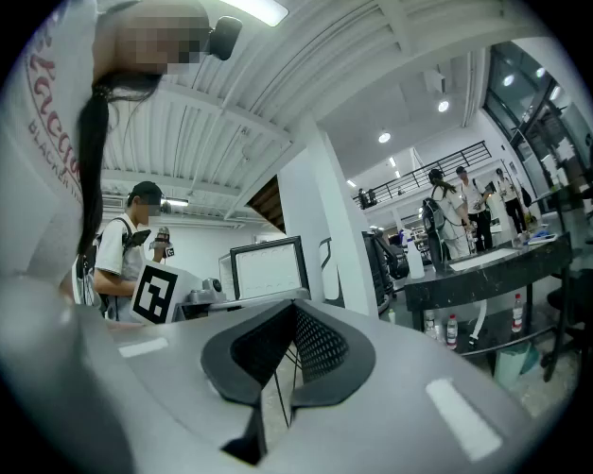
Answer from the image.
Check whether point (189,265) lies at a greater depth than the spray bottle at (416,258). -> Yes.
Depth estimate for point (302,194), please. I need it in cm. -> 177.4
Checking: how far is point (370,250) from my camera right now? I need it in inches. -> 61.2
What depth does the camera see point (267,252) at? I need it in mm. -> 666
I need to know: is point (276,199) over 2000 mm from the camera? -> Yes.
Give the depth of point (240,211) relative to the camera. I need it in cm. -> 322.2
